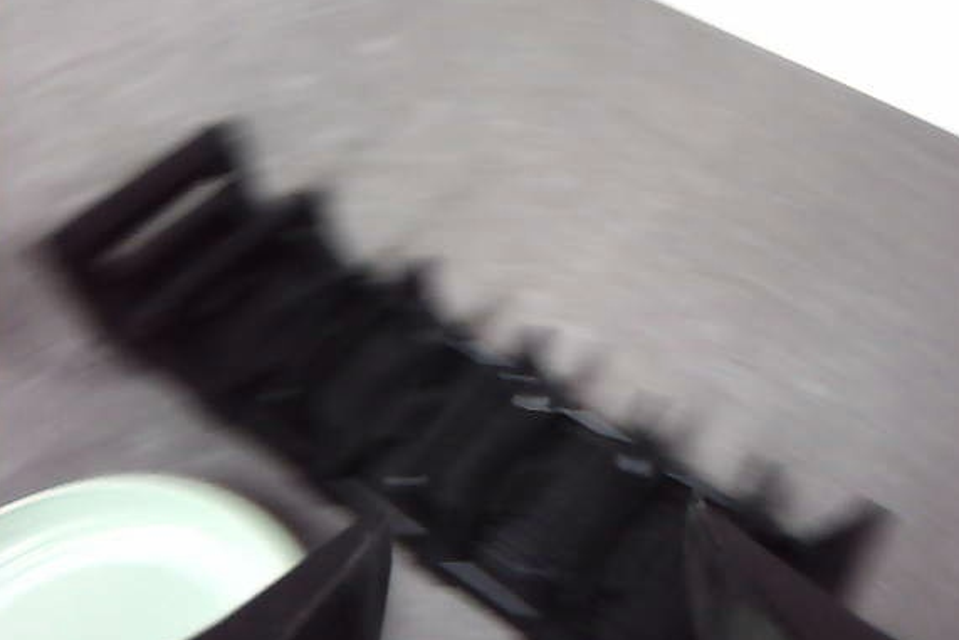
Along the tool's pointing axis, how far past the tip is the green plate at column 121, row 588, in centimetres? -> Roughly 18.5 cm.
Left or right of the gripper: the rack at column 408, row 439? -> Left.
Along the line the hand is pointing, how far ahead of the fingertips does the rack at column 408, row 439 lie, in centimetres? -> Roughly 23.2 cm.
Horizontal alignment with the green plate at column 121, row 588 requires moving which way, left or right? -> Left.
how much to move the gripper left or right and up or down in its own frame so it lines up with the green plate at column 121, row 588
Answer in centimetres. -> 19.3 cm to the left, 15.8 cm down.
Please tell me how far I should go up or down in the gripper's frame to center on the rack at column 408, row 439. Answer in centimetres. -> 10.6 cm down.
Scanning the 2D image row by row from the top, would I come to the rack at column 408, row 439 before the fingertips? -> Yes.
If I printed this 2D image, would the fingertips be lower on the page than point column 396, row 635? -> No.
